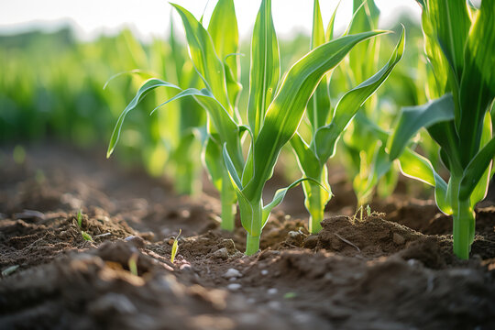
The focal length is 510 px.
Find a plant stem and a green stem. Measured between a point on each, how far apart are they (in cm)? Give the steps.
Plant stem: at (463, 229), depth ≈ 53.1 cm
Green stem: at (227, 203), depth ≈ 71.8 cm
Difference across the image ≈ 25.2 cm
Depth difference = 71.8 - 53.1 = 18.7 cm
Total distance = sqrt(difference across the image^2 + depth difference^2) = sqrt(25.2^2 + 18.7^2) = 31.4 cm
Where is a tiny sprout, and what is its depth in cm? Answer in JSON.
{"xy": [175, 247], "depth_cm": 54.4}
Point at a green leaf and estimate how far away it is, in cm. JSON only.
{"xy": [295, 104], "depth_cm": 53.8}
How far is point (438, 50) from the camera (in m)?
0.529
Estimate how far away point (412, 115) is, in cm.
45.2
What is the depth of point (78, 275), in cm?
42.0
